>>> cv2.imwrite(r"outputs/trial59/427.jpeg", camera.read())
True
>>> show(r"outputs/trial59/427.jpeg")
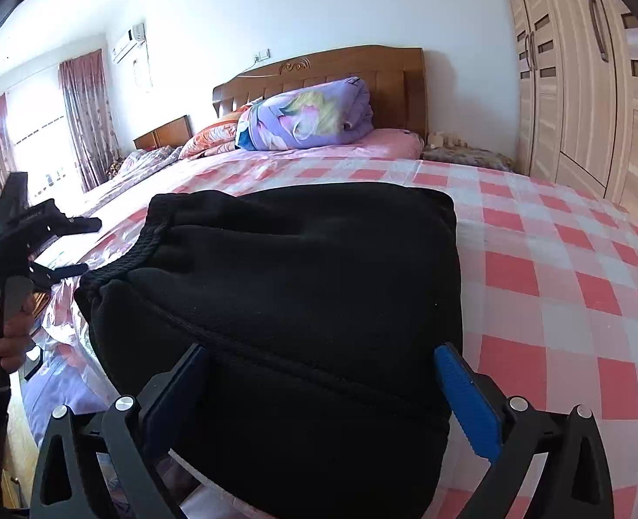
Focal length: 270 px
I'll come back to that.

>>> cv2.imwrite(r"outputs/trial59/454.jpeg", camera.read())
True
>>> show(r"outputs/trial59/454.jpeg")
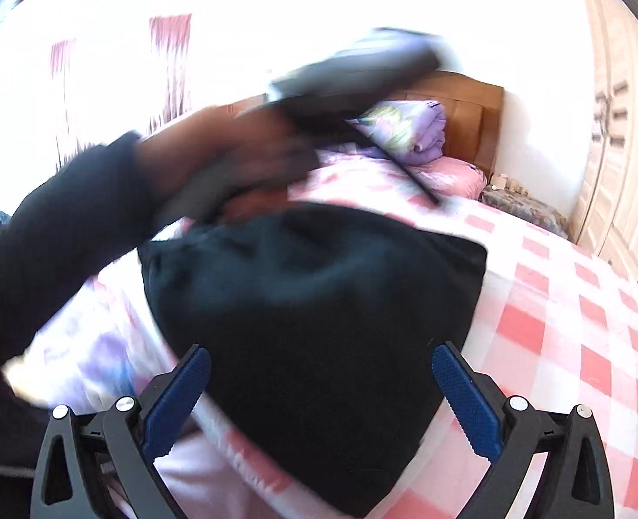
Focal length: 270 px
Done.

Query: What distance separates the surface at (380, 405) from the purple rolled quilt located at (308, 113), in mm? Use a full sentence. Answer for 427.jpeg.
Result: Between the surface at (380, 405) and the purple rolled quilt located at (308, 113), the distance is 1314mm.
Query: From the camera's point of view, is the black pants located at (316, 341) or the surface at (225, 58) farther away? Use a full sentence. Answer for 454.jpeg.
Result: Of the surface at (225, 58) and the black pants located at (316, 341), the one sitting further away is the surface at (225, 58).
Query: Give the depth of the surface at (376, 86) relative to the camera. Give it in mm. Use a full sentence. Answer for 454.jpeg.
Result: The range from the camera to the surface at (376, 86) is 125mm.
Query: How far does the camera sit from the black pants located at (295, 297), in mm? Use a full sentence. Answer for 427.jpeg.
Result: Measured from the camera, the black pants located at (295, 297) are 150mm away.
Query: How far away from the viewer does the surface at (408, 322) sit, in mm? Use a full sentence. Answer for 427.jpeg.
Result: The photo places the surface at (408, 322) at a depth of 130mm.
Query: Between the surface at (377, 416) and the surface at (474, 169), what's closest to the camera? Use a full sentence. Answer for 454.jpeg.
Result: Comparing the surface at (377, 416) with the surface at (474, 169), the nearer to the camera is the surface at (377, 416).
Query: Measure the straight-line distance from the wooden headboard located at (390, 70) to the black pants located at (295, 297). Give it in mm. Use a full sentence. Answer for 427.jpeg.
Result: The estimated distance from the black pants located at (295, 297) to the wooden headboard located at (390, 70) is 1731mm.
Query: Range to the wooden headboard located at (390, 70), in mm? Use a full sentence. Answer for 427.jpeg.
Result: The estimated depth of the wooden headboard located at (390, 70) from the camera is 1319mm.
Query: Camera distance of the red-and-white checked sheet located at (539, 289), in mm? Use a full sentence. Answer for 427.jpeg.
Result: The camera sees the red-and-white checked sheet located at (539, 289) at a depth of 186mm.
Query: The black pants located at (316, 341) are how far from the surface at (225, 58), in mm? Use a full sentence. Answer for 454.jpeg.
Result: As the crow flies, the surface at (225, 58) to the black pants located at (316, 341) is 3990mm.
